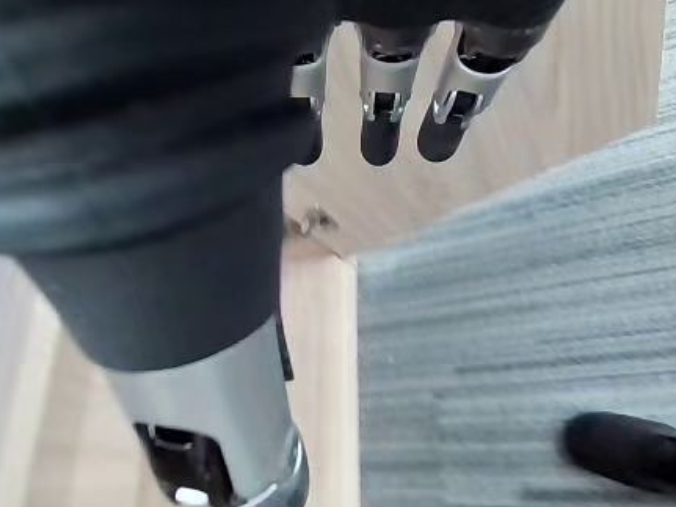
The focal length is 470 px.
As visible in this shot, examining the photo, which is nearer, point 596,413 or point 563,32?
point 563,32

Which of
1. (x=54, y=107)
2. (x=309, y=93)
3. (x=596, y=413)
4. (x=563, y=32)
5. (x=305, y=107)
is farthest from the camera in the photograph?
(x=596, y=413)

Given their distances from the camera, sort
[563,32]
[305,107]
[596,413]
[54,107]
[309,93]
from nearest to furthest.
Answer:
[54,107]
[305,107]
[309,93]
[563,32]
[596,413]

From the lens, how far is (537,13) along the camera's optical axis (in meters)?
0.087

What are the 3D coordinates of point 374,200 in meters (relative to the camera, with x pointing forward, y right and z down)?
(0.603, 0.045, -0.068)

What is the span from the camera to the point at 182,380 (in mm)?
69

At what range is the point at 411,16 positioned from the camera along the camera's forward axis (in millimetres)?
84

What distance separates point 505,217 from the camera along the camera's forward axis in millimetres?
671

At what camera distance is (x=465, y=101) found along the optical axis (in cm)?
15.5

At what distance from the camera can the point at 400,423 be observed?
24.95 inches

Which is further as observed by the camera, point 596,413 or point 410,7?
point 596,413

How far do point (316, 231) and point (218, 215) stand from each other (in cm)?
57.7

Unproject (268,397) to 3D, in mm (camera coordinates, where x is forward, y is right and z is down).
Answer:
(78, -12, 24)

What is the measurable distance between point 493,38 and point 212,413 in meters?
0.101

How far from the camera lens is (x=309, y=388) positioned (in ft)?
1.942

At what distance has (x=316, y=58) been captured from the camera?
0.133 m

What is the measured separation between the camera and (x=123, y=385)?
7.0cm

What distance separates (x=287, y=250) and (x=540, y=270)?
0.329 metres

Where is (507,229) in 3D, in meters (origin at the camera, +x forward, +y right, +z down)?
(0.662, 0.234, -0.032)

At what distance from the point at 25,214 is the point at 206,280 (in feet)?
0.075

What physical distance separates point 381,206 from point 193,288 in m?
0.562

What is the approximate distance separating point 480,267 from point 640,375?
0.726ft

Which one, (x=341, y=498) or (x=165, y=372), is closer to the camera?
(x=165, y=372)
